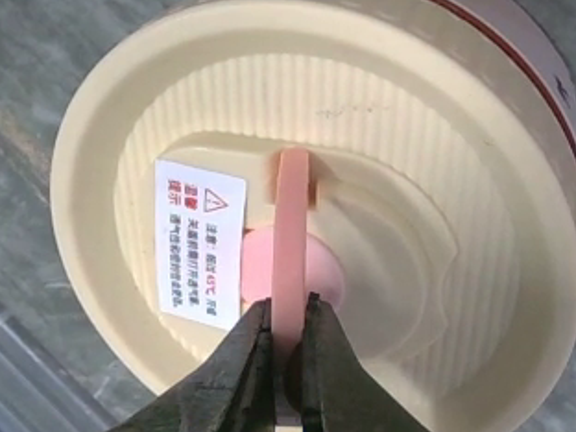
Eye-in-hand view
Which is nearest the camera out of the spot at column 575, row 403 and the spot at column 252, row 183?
spot at column 252, row 183
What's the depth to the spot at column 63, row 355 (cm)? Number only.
31.1
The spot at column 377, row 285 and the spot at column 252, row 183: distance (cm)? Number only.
3.4
